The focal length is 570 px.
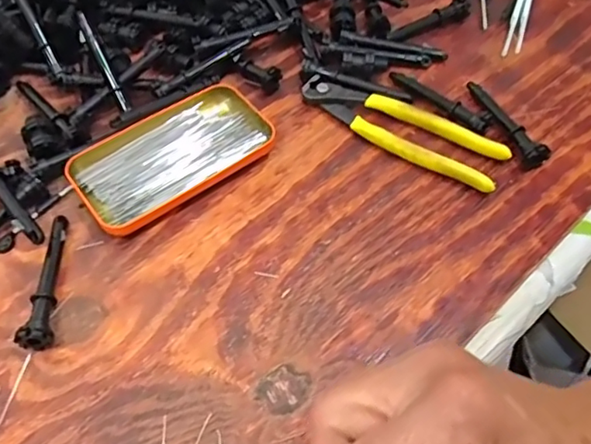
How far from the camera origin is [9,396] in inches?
13.03

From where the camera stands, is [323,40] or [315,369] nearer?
[315,369]

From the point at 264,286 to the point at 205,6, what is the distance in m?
0.286

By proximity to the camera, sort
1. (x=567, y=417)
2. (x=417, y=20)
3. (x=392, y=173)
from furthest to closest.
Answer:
1. (x=417, y=20)
2. (x=392, y=173)
3. (x=567, y=417)

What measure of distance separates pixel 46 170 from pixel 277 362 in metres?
0.219

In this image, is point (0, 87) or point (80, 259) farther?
point (0, 87)

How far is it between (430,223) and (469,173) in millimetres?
48

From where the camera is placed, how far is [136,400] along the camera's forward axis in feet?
1.077

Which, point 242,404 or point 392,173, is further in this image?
point 392,173

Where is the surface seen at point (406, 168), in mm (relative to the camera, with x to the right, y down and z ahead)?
(85, -41, 434)

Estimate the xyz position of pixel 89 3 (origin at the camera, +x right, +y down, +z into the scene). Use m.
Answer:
(-0.181, -0.192, 0.498)

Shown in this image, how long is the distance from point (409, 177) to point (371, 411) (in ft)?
0.771

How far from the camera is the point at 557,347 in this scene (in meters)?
1.055

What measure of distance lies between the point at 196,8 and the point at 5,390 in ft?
1.178

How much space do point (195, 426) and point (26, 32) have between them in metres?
0.356

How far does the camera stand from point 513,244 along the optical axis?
39.5cm

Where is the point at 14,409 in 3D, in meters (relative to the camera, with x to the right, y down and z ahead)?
(-0.162, 0.108, 0.327)

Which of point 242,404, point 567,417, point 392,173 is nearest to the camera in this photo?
point 567,417

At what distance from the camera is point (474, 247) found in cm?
39.5

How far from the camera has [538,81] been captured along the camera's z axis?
49.7cm

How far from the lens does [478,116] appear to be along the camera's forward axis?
441mm

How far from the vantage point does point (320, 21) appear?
1.759 ft

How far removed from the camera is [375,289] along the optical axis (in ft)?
1.226
